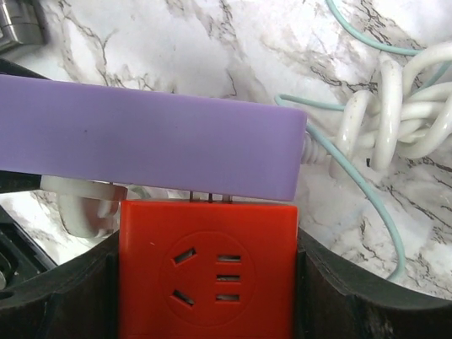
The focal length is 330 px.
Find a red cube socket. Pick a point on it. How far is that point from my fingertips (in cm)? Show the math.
Where the fingertips would meet: pixel (211, 231), depth ~ 14.9 cm
Red cube socket: pixel (208, 267), depth ~ 10.7 cm
Ahead = object depth - fingertip depth = 10.7 - 14.9 = -4.2 cm
Right of the fingertips ~ 0.1 cm
Down from the fingertips ~ 0.6 cm
Total distance = sqrt(ahead**2 + right**2 + down**2) = sqrt((-4.2)**2 + 0.1**2 + 0.6**2) = 4.2 cm
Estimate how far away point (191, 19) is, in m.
0.22
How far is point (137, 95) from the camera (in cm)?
10.4
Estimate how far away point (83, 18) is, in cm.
24.7
